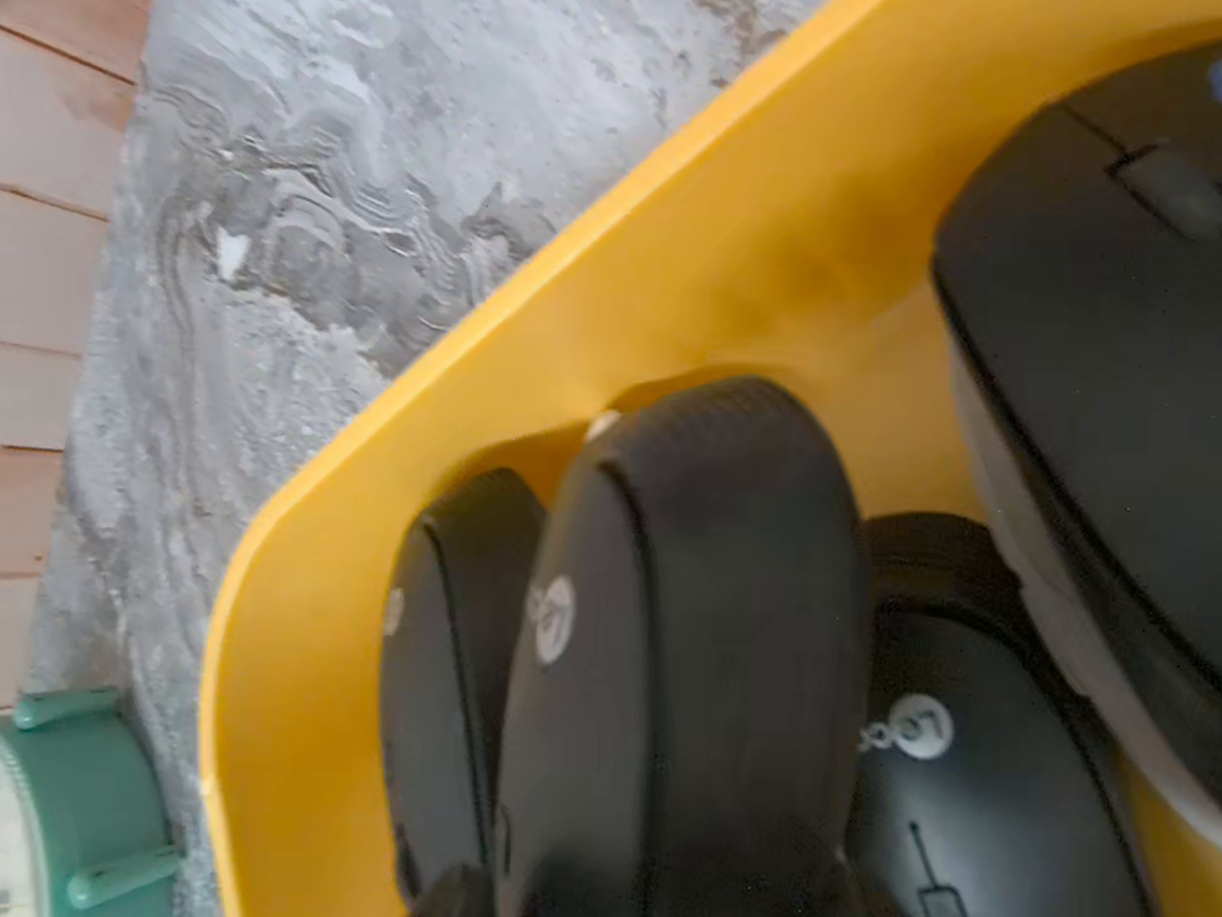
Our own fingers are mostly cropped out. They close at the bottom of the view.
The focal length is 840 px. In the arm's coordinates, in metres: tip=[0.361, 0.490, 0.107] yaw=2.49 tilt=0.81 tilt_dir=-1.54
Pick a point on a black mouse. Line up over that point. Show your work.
Black mouse: at (680, 668)
Spot straight below the gripper: (667, 909)
Error right in the image ≈ 0.009 m
Error up in the image ≈ 0.027 m
Image right, in the arm's axes = (cos(yaw), sin(yaw)) = (cos(2.49), sin(2.49)) = (-0.795, 0.606)
Image up, in the arm's axes = (-sin(yaw), cos(yaw)) = (-0.606, -0.795)
Move = error right * image right + error up * image up = 0.009 * (-0.795, 0.606) + 0.027 * (-0.606, -0.795) = (-0.024, -0.016) m
Target = tip + move = (0.361, 0.490) + (-0.024, -0.016) = (0.337, 0.474) m
Distance to move = sqrt((-0.024)^2 + (-0.016)^2) = 0.029 m
Lined up before moving (within 0.02 m)? 0.029 >= 0.02, so no
